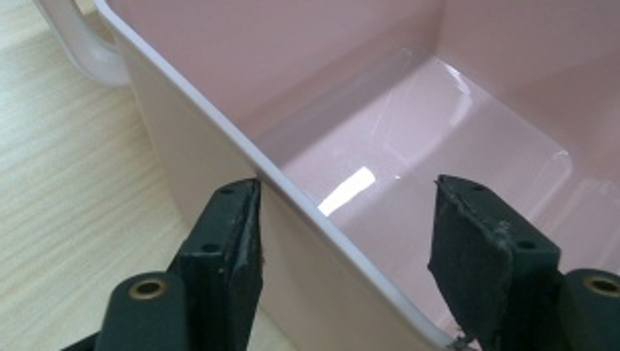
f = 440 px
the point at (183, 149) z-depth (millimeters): 142
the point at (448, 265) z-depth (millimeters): 90
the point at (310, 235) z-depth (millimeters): 91
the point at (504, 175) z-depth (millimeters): 257
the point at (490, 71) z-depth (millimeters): 279
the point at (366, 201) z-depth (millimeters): 238
